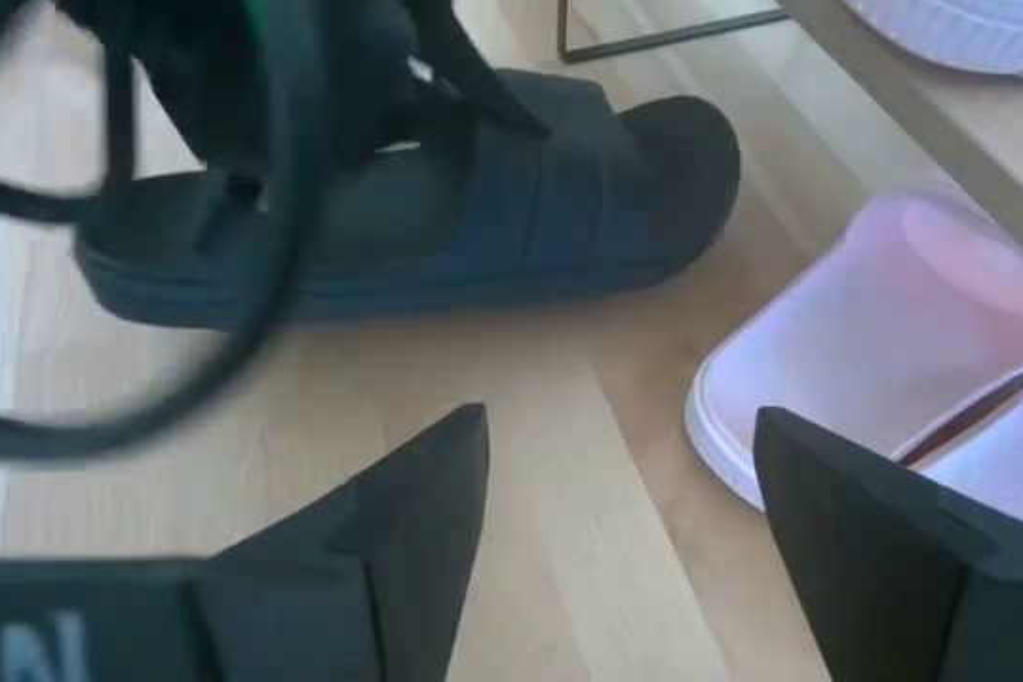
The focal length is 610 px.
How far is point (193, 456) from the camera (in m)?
0.26
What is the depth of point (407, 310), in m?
0.24
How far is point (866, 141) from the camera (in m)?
0.37
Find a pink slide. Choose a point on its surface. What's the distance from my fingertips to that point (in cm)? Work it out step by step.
Where the fingertips would meet: pixel (629, 440), depth ≈ 10.9 cm
Pink slide: pixel (925, 312), depth ≈ 27.7 cm
Ahead = object depth − fingertip depth = 27.7 − 10.9 = 16.8 cm
Right of the fingertips ≈ 15.2 cm
Down from the fingertips ≈ -2.9 cm
Total distance = √(ahead² + right² + down²) = √(16.8² + 15.2² + (-2.9)²) = 22.8 cm
